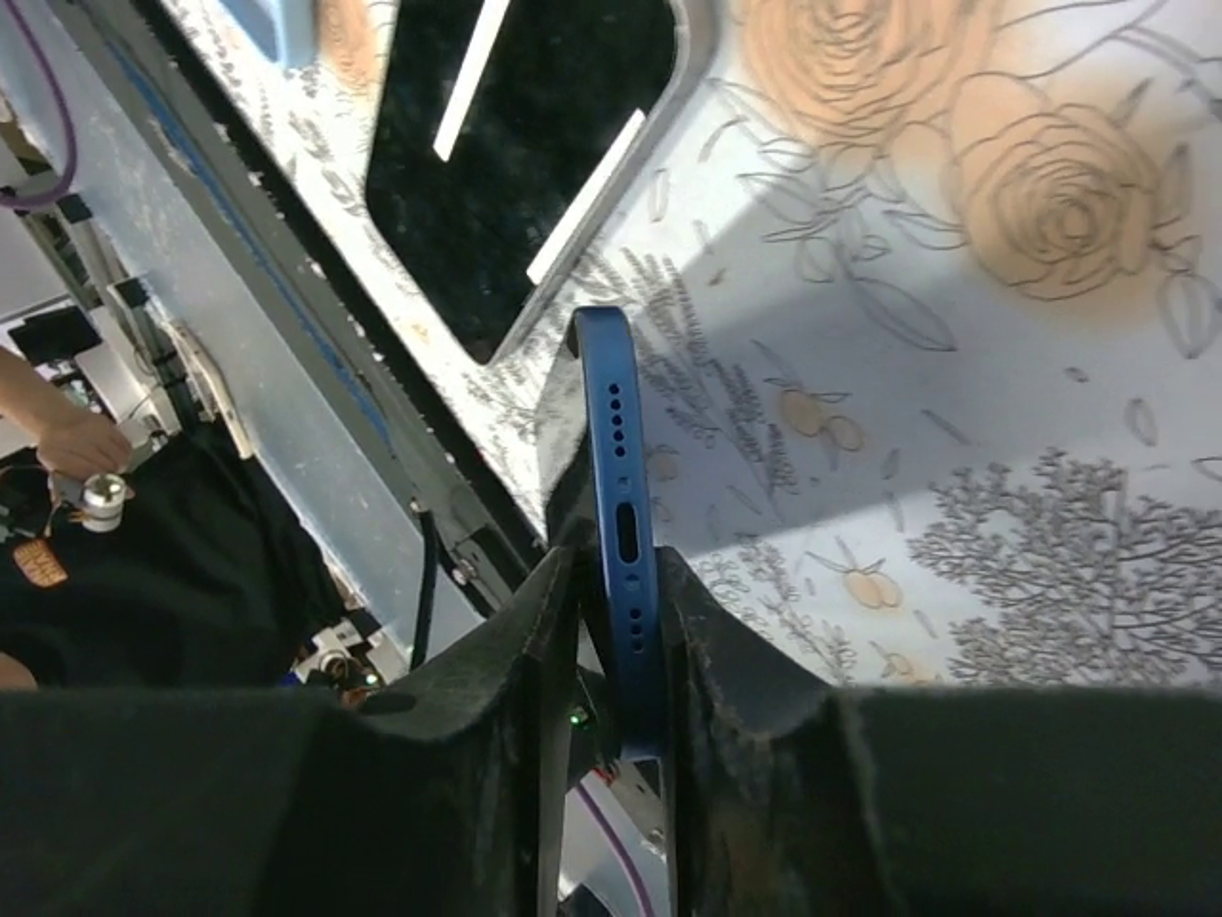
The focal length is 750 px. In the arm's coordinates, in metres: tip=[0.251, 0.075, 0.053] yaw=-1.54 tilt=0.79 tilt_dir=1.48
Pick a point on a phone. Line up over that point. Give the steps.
Phone: at (524, 113)
Spot straight below the gripper: (765, 437)
Gap right in the picture ≈ -0.069 m
Gap up in the picture ≈ 0.058 m
Picture right, in the arm's axes = (cos(yaw), sin(yaw)) = (cos(-1.54), sin(-1.54)) = (0.031, -1.000)
Picture up, in the arm's axes = (-sin(yaw), cos(yaw)) = (1.000, 0.031)
Move = gap right × picture right + gap up × picture up = -0.069 × (0.031, -1.000) + 0.058 × (1.000, 0.031) = (0.056, 0.071) m
Goal = tip + move = (0.251, 0.075) + (0.056, 0.071) = (0.307, 0.146) m
Length of the move = √(0.056² + 0.071²) = 0.090 m
Lined up already (within 0.02 m)? 0.090 ≥ 0.02, so no
